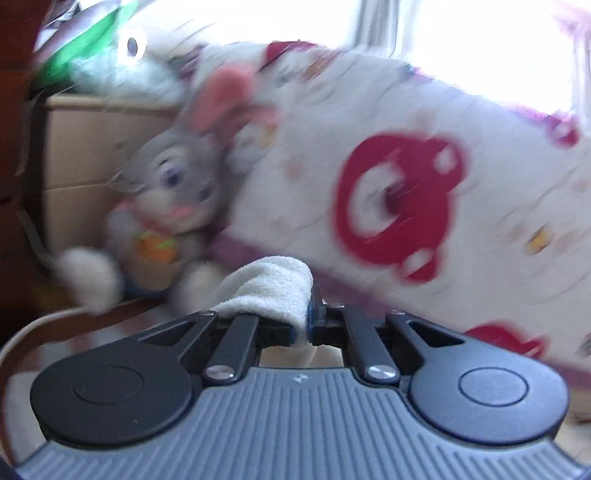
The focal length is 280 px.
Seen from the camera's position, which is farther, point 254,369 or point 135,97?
point 135,97

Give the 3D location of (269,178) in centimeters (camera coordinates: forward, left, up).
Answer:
(49.6, 5.3, 11.5)

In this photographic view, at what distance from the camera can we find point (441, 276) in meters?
0.406

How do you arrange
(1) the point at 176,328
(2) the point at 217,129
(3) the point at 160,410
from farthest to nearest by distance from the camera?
1. (2) the point at 217,129
2. (1) the point at 176,328
3. (3) the point at 160,410

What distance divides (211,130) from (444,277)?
0.488 meters

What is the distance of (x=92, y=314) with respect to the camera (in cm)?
34.4

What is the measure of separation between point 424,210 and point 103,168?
590 millimetres

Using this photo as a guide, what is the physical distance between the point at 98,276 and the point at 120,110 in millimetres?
322

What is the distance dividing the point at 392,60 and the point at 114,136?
0.561 metres

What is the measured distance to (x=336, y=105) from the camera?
0.473m

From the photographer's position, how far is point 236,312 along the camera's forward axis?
0.101m

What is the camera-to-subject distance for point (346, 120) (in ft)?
1.524

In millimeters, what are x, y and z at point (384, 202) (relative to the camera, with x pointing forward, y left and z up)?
(441, -142, 65)

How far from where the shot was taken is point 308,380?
6.0cm

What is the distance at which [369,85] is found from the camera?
45.0 cm

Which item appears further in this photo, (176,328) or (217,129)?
(217,129)

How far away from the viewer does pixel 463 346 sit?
2.63 inches

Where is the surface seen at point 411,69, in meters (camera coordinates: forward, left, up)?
(0.411, -0.211, 0.321)

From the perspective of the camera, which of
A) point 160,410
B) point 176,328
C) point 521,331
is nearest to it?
point 160,410

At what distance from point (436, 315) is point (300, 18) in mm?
1038

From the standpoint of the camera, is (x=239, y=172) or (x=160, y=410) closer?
(x=160, y=410)

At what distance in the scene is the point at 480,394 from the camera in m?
0.047

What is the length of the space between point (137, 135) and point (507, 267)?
0.721 m
